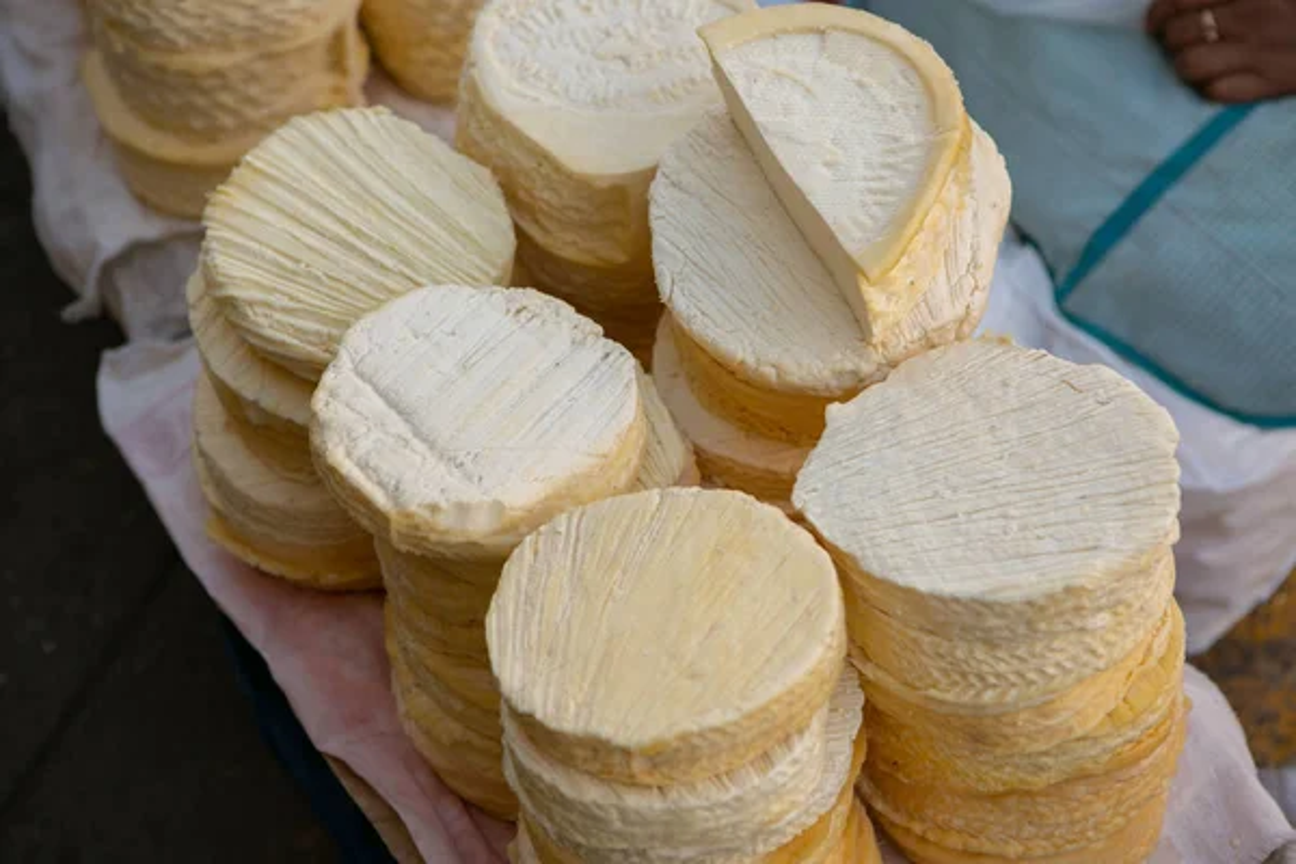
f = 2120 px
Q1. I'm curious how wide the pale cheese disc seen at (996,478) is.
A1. The estimated width of the pale cheese disc seen at (996,478) is 0.173 meters.

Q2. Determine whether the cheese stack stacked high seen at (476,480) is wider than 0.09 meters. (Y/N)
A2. Y.

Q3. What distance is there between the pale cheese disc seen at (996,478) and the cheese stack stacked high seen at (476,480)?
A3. The pale cheese disc seen at (996,478) and the cheese stack stacked high seen at (476,480) sit about 0.239 meters from each other.

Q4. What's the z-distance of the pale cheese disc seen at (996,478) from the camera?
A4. The camera sees the pale cheese disc seen at (996,478) at a depth of 0.964 meters.

